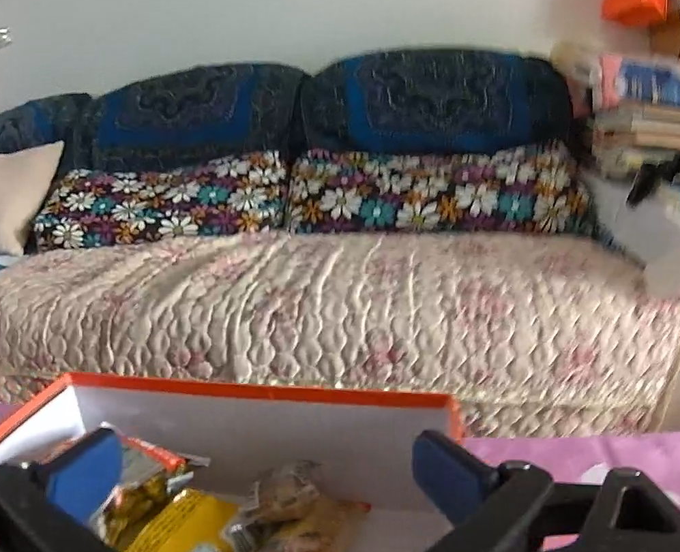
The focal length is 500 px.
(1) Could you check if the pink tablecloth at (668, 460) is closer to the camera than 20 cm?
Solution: no
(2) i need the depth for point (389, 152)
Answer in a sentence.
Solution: The distance from the camera to point (389, 152) is 137.0 cm.
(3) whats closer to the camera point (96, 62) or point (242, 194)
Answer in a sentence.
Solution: From the camera's viewpoint, the closer of point (96, 62) and point (242, 194) is point (242, 194).
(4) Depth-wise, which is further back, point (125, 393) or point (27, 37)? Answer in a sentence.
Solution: Of point (125, 393) and point (27, 37), the one with the larger depth is point (27, 37).
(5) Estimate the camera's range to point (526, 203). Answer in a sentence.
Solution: From the viewpoint of this photo, point (526, 203) is 111.2 cm away.
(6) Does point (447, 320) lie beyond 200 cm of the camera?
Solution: no
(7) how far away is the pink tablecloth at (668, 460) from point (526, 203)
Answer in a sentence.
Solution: In the real scene, point (526, 203) and the pink tablecloth at (668, 460) are separated by 82.8 cm, point to point.
